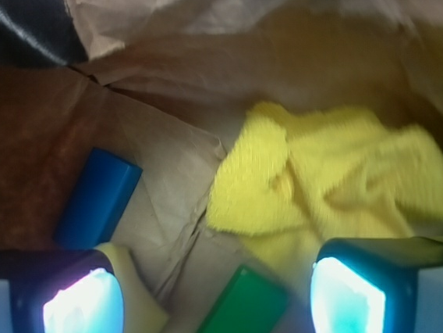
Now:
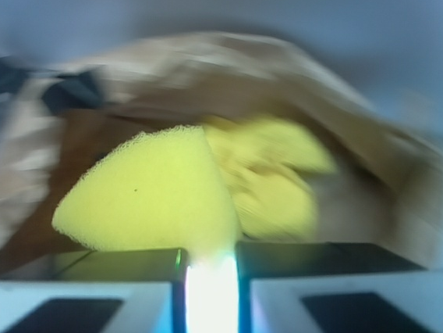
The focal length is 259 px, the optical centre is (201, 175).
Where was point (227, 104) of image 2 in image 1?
[293, 82]
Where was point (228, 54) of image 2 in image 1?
out of view
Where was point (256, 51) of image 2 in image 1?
out of view
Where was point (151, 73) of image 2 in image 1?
out of view
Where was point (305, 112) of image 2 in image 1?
[442, 112]
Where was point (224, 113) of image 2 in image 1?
[284, 97]
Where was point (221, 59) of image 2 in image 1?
out of view
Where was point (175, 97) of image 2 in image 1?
[208, 64]
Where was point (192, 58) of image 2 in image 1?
out of view
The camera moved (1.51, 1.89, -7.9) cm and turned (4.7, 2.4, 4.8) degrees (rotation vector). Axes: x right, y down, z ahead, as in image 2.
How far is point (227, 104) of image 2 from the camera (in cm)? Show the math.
Match in image 1: (293, 82)
Lens distortion: small
Corrected for the turn = (293, 82) rotated by (-4.7, -2.4, -4.8) degrees = (272, 100)
Shift in x = 272 − 227 = 45 px
Pixels from centre = 272 − 201 = 71 px
Depth = (focal length × move right − pixels from centre × move ahead) ÷ shift = (259 × 1.51 − 71 × (-7.9)) ÷ 45 = (391.09 − (-560.9)) ÷ 45 = 951.99 ÷ 45 = 21.2 cm
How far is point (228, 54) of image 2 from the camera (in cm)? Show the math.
Match in image 1: out of view, so can't triangulate
Depth by eye ≈ 13.5 cm
